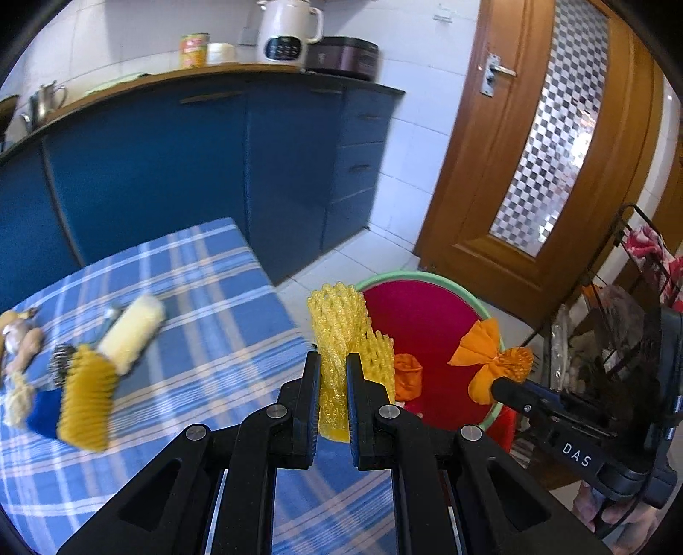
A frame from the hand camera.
Operator: how far away is the surface at column 436, row 197 from the camera in this shot
No need to be exact.
Robot: Estimated at 1.03 m.
Operator: how far away is the surface at column 208, row 398 from the camera in this shot
No need to be exact.
Robot: Estimated at 0.19 m.
Operator: how far away is the surface at column 118, row 291 from the camera in this shot
No need to be exact.
Robot: Estimated at 0.25 m.
